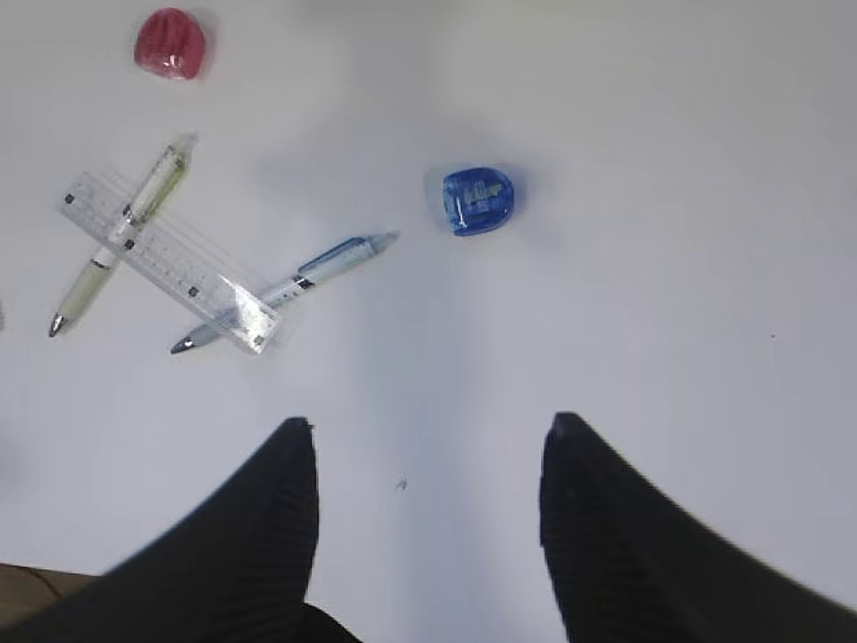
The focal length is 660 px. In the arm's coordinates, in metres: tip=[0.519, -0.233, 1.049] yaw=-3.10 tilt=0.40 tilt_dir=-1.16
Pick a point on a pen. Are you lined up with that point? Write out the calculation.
Pen: pixel (355, 251)
Spot straight below the gripper: (482, 313)
Error right in the image ≈ -0.075 m
Error up in the image ≈ 0.036 m
Image right, in the arm's axes = (cos(yaw), sin(yaw)) = (cos(-3.10), sin(-3.10)) = (-0.999, -0.042)
Image up, in the arm's axes = (-sin(yaw), cos(yaw)) = (0.042, -0.999)
Move = error right * image right + error up * image up = -0.075 * (-0.999, -0.042) + 0.036 * (0.042, -0.999) = (0.076, -0.033) m
Target = tip + move = (0.519, -0.233) + (0.076, -0.033) = (0.595, -0.266) m
Length of the move = sqrt(0.076^2 + (-0.033)^2) = 0.083 m
Lined up (within 0.02 m)? 0.083 >= 0.02, so no
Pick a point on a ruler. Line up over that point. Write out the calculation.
Ruler: pixel (94, 204)
Spot straight below the gripper: (482, 313)
Error right in the image ≈ -0.244 m
Error up in the image ≈ 0.065 m
Image right, in the arm's axes = (cos(yaw), sin(yaw)) = (cos(-3.10), sin(-3.10)) = (-0.999, -0.042)
Image up, in the arm's axes = (-sin(yaw), cos(yaw)) = (0.042, -0.999)
Move = error right * image right + error up * image up = -0.244 * (-0.999, -0.042) + 0.065 * (0.042, -0.999) = (0.246, -0.055) m
Target = tip + move = (0.519, -0.233) + (0.246, -0.055) = (0.765, -0.288) m
Length of the move = sqrt(0.246^2 + (-0.055)^2) = 0.252 m
Already lined up (within 0.02 m)? 0.252 >= 0.02, so no
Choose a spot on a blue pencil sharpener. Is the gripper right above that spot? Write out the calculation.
Blue pencil sharpener: pixel (477, 193)
Spot straight below the gripper: (482, 313)
Error right in the image ≈ -0.003 m
Error up in the image ≈ 0.068 m
Image right, in the arm's axes = (cos(yaw), sin(yaw)) = (cos(-3.10), sin(-3.10)) = (-0.999, -0.042)
Image up, in the arm's axes = (-sin(yaw), cos(yaw)) = (0.042, -0.999)
Move = error right * image right + error up * image up = -0.003 * (-0.999, -0.042) + 0.068 * (0.042, -0.999) = (0.006, -0.068) m
Target = tip + move = (0.519, -0.233) + (0.006, -0.068) = (0.525, -0.301) m
Length of the move = sqrt(0.006^2 + (-0.068)^2) = 0.068 m
Lined up (within 0.02 m)? 0.068 >= 0.02, so no
